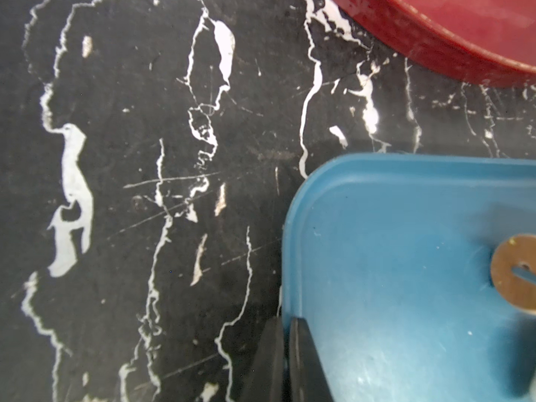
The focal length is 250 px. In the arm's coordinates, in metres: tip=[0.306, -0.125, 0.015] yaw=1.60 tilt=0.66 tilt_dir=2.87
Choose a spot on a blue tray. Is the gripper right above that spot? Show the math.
Blue tray: at (397, 227)
Spot straight below the gripper: (284, 324)
Error right in the image ≈ 0.047 m
Error up in the image ≈ 0.037 m
Image right, in the arm's axes = (cos(yaw), sin(yaw)) = (cos(1.60), sin(1.60)) = (-0.029, 1.000)
Image up, in the arm's axes = (-sin(yaw), cos(yaw)) = (-1.000, -0.029)
Move = error right × image right + error up × image up = 0.047 × (-0.029, 1.000) + 0.037 × (-1.000, -0.029) = (-0.038, 0.046) m
Goal = tip + move = (0.306, -0.125) + (-0.038, 0.046) = (0.268, -0.079) m
Length of the move = √((-0.038)² + 0.046²) = 0.060 m
Lined up (within 0.02 m)? 0.060 ≥ 0.02, so no
